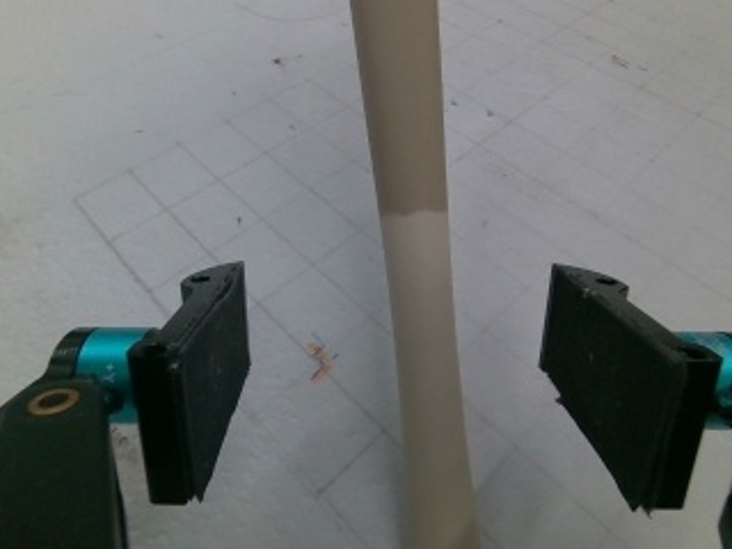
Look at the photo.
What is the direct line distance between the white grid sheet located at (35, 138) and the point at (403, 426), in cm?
Roughly 16.1 cm.
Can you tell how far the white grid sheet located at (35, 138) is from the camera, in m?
Roughly 0.171 m.
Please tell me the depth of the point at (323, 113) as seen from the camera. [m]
Roughly 0.186 m.
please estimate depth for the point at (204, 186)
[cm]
Roughly 16.1 cm.
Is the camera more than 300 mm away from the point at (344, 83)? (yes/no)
No.
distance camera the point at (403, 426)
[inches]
Roughly 4.6 in.
